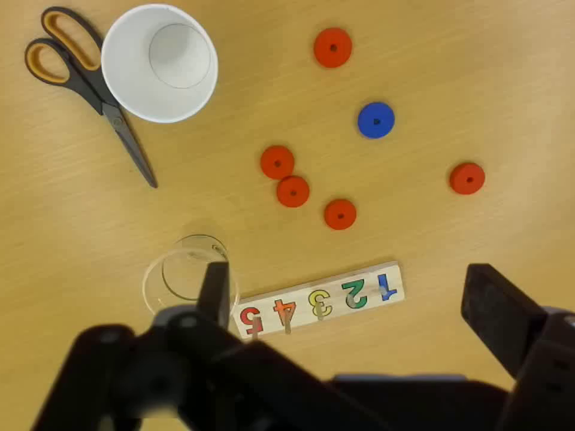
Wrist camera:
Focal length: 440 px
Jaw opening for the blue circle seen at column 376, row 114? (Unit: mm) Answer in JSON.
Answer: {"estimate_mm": 39}
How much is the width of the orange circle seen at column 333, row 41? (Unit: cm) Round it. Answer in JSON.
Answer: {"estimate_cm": 4}
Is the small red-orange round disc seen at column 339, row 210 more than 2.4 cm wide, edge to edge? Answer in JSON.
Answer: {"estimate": true}
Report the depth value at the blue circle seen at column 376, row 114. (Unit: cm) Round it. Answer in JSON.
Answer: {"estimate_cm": 46}
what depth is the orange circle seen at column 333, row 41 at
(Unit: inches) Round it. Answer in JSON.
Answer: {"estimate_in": 17}
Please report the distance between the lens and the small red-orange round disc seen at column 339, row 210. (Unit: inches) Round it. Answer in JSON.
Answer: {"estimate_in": 20}
